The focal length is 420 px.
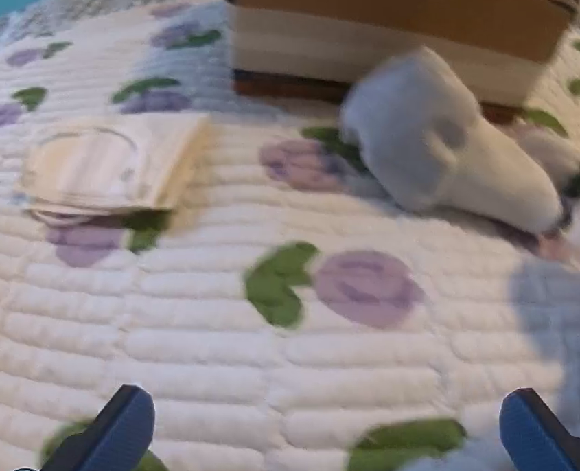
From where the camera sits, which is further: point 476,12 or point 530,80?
point 530,80

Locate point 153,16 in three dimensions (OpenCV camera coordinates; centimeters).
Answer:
(-13.8, -21.9, 36.6)

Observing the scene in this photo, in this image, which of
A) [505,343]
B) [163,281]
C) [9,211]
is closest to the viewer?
[505,343]

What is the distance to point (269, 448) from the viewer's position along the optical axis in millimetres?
126

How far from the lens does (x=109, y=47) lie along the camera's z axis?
1.076 feet

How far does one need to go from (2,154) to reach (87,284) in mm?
145

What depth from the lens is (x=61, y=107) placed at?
268 millimetres

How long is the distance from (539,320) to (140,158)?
20.7 cm

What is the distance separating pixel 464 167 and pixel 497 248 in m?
0.04

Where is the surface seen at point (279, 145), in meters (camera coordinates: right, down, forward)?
(-0.006, -0.051, 0.234)

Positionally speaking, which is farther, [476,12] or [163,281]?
[476,12]

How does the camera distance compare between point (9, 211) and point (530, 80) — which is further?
point (530, 80)

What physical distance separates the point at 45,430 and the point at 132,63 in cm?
27.6

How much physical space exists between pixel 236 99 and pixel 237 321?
0.16 meters

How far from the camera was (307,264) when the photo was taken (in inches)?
7.10

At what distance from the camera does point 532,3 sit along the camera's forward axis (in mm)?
190

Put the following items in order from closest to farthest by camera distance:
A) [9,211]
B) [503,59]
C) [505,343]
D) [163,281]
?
[505,343] → [163,281] → [9,211] → [503,59]

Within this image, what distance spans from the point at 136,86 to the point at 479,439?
296mm

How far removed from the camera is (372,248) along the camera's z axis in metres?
0.19

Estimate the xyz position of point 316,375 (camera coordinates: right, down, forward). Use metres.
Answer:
(0.009, 0.049, 0.143)

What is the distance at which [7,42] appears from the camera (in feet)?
1.30

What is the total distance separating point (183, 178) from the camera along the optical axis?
0.21 m

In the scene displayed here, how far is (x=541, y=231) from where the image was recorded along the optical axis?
0.613 feet
